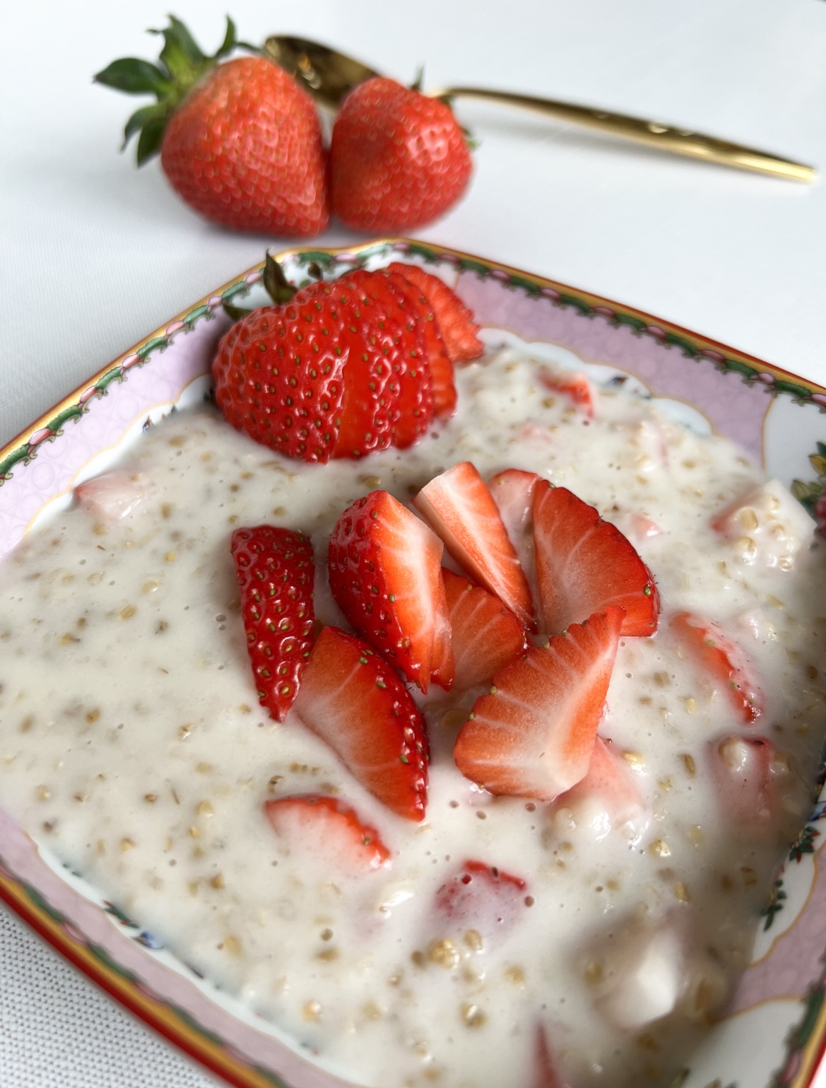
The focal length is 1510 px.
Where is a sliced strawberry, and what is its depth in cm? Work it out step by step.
Location: (393, 587)
Endpoints: (359, 500), (444, 686)
Apparent span = sqrt((444 - 359)**2 + (686 - 500)**2) = 205 px
Real span ~ 3.4 cm
Depth = focal length * real span / apparent span = 1510 * 3.4 / 205 = 25.0 cm
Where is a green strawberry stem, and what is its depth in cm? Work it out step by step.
Location: (164, 80)
Endpoints: (121, 148), (227, 15)
Apparent span = sqrt((227 - 121)**2 + (148 - 15)**2) = 170 px
Real span ~ 3.6 cm
Depth = focal length * real span / apparent span = 1510 * 3.6 / 170 = 32.0 cm
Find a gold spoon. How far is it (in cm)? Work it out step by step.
Location: (690, 143)
Endpoints: (264, 48), (812, 170)
Apparent span = sqrt((812 - 264)**2 + (170 - 48)**2) = 561 px
Real span ~ 13.8 cm
Depth = focal length * real span / apparent span = 1510 * 13.8 / 561 = 37.1 cm
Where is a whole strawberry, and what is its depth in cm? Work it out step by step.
Location: (229, 135)
Endpoints: (121, 59), (325, 222)
Apparent span = sqrt((325 - 121)**2 + (222 - 59)**2) = 261 px
Real span ~ 5.6 cm
Depth = focal length * real span / apparent span = 1510 * 5.6 / 261 = 32.4 cm
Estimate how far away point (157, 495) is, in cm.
27.2
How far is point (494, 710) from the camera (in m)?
0.236
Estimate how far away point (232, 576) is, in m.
0.261
